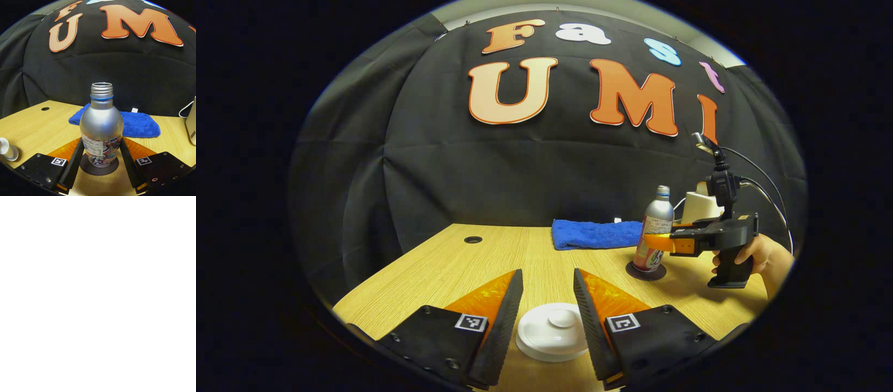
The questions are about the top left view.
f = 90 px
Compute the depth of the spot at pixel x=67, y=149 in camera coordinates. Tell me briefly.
Somewhere near 92 millimetres.
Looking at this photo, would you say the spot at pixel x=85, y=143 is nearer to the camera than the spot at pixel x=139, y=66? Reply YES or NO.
YES.
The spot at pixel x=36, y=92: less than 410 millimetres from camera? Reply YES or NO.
NO.
